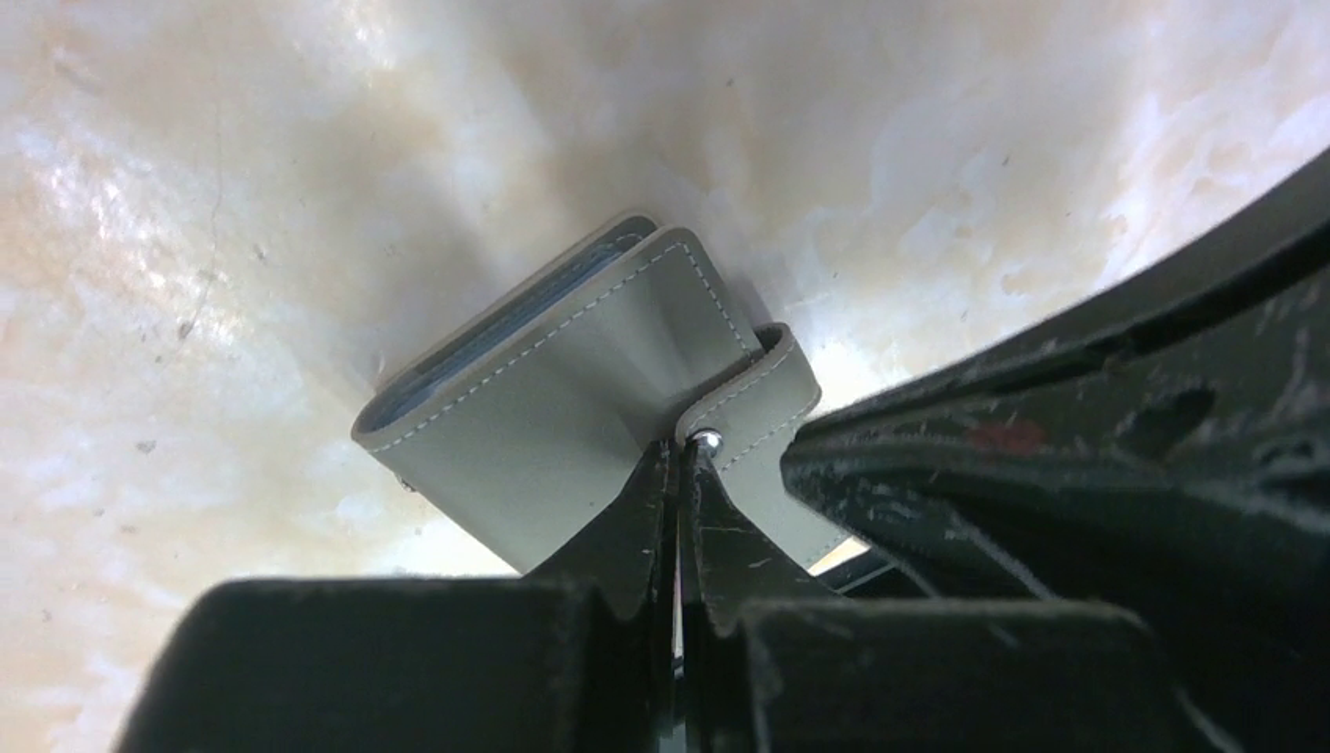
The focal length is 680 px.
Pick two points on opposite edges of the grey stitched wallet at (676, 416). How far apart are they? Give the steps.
Actual span ≈ 8.2 cm
Edges: (493, 548), (791, 334)
Apparent span = sqrt((791 - 493)^2 + (548 - 334)^2) = 367 px
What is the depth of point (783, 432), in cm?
16.0
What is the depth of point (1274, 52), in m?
0.159
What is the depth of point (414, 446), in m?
0.131
